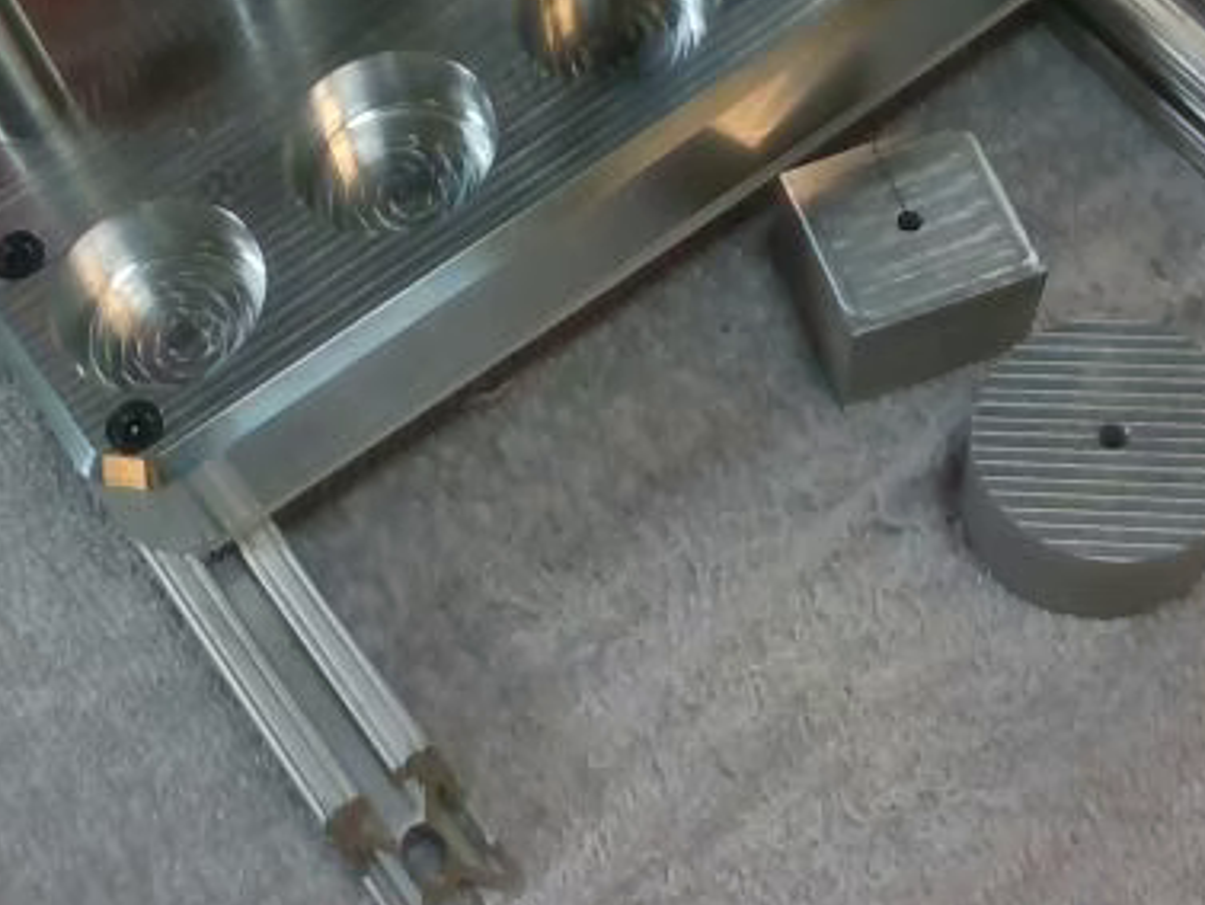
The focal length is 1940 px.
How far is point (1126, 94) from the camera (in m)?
0.413
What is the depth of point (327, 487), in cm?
40.1
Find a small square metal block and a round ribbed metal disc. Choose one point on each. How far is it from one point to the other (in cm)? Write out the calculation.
Small square metal block: at (918, 270), depth ≈ 37.1 cm
Round ribbed metal disc: at (1110, 458), depth ≈ 35.1 cm
Offset across the image ≈ 4.7 cm
Depth offset = 37.1 − 35.1 = 2.0 cm
Straight-line distance = √(offset across the image² + depth offset²) = √(4.7² + 2.0²) = 5.1 cm
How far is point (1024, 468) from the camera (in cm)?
35.3
